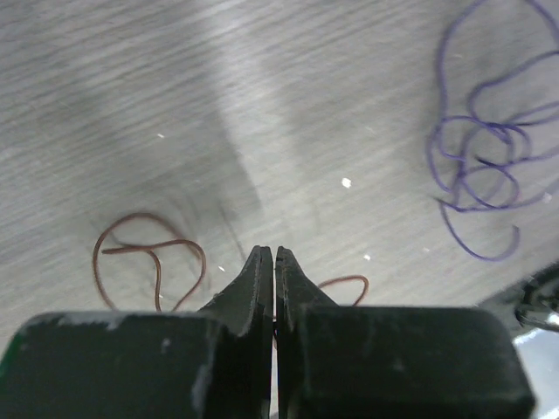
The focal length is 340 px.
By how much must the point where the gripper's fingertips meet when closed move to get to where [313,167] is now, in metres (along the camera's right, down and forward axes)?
(0.019, -0.040, 0.020)

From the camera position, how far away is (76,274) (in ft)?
0.506

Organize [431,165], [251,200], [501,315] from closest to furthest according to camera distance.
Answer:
[251,200] → [431,165] → [501,315]

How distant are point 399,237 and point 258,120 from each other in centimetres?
12.7

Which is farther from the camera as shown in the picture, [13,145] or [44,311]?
[44,311]

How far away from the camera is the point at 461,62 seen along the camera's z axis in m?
0.168

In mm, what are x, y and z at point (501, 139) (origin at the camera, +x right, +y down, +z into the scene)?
(135, -44, 207)

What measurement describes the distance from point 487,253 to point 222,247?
8.58 inches

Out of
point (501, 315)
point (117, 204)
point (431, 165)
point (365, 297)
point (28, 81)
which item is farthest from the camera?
point (501, 315)

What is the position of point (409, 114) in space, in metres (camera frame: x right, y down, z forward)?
(0.065, -0.049, 0.173)

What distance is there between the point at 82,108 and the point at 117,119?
0.46 inches

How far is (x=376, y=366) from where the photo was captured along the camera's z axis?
0.031 metres

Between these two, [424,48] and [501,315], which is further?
[501,315]

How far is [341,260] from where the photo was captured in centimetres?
21.3

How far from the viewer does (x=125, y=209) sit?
0.480 ft

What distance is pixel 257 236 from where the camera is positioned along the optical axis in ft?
0.590

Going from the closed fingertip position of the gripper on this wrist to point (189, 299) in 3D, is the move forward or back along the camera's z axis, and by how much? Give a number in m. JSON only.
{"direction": "forward", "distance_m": 0.036}

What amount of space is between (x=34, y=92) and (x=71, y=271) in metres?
0.078

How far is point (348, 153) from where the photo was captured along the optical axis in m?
0.172

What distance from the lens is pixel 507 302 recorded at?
1.088 feet

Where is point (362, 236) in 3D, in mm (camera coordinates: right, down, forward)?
(50, 16, 208)

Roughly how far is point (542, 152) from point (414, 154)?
11.0cm

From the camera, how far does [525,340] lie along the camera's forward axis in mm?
398

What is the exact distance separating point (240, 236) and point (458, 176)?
13.9 centimetres

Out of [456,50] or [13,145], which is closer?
[13,145]

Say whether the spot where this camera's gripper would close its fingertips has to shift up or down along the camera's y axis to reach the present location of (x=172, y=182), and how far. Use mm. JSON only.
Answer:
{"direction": "up", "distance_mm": 31}

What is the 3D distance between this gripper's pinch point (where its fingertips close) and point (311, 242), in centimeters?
5.1
